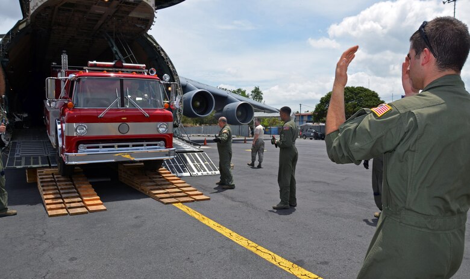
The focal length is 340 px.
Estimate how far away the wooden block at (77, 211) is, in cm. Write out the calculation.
Edges: (68, 212), (87, 209)
True size ≈ 33.1 cm
Size in the image = √((87 − 68)² + (212 − 209)²) = 19 px
Distance from the camera = focal length × true size ÷ size in the image = 340 × 33.1 ÷ 19 = 592.3 cm
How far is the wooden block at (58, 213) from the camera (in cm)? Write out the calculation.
Edges: (47, 214), (67, 211)
True size ≈ 34.0 cm
Size in the image = √((67 − 47)² + (214 − 211)²) = 20 px
Distance from the camera = focal length × true size ÷ size in the image = 340 × 34.0 ÷ 20 = 578.0 cm
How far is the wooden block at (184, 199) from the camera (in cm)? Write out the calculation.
Edges: (178, 200), (194, 199)
True size ≈ 31.4 cm
Size in the image = √((194 − 178)² + (200 − 199)²) = 16 px
Distance from the camera = focal length × true size ÷ size in the image = 340 × 31.4 ÷ 16 = 667.2 cm
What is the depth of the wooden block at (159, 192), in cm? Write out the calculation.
Edges: (150, 192), (166, 191)
True size ≈ 32.8 cm
Size in the image = √((166 − 150)² + (192 − 191)²) = 16 px
Distance from the camera = focal length × true size ÷ size in the image = 340 × 32.8 ÷ 16 = 697.0 cm
